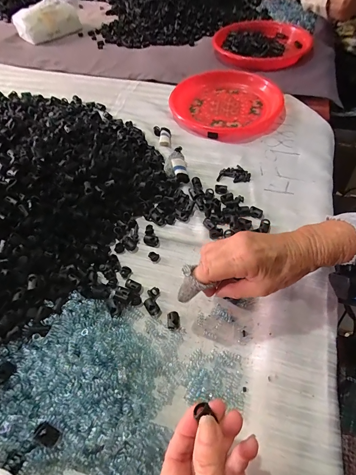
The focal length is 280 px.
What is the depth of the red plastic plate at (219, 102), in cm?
54.1
